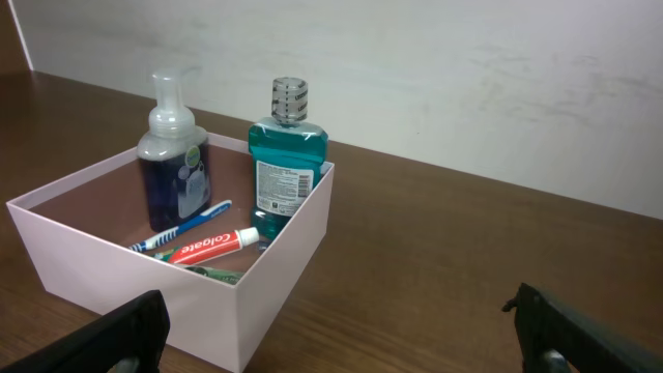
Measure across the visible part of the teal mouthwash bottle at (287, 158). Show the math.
True size ≈ 7.1 cm
Opposite edges: (253, 158), (324, 158)
Size in the image = 324 - 253 = 71 px
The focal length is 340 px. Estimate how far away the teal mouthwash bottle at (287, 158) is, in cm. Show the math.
Depth = focal length × true size / size in the image = 340 × 7.1 / 71 = 34.0 cm
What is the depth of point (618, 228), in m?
0.482
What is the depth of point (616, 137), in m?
0.493
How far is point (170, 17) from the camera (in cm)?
65.8
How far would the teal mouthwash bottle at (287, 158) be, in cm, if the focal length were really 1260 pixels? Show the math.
Depth = focal length × true size / size in the image = 1260 × 7.1 / 71 = 126.0 cm
